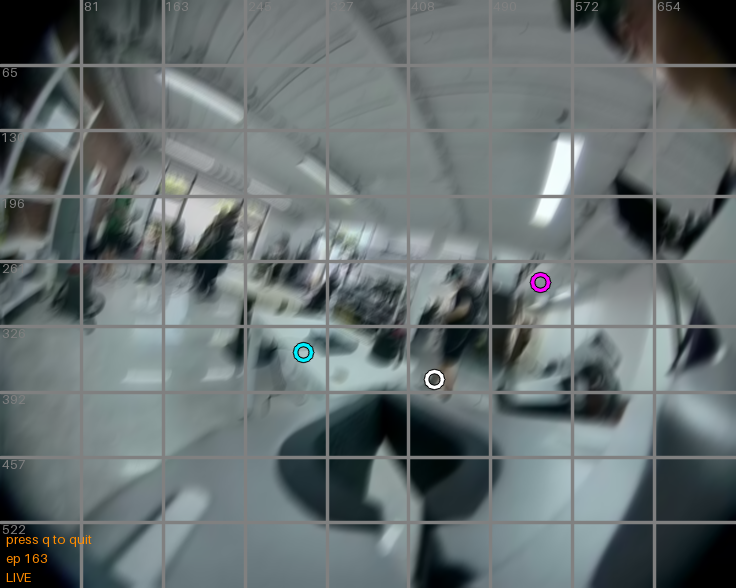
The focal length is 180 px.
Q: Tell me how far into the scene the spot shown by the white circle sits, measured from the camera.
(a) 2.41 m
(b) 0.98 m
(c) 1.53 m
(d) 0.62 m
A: (a) 2.41 m
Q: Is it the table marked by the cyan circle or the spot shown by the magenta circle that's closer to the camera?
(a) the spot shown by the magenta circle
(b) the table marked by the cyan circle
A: (b) the table marked by the cyan circle
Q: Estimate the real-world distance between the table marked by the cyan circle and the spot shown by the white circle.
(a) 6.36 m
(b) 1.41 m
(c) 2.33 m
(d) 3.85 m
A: (c) 2.33 m
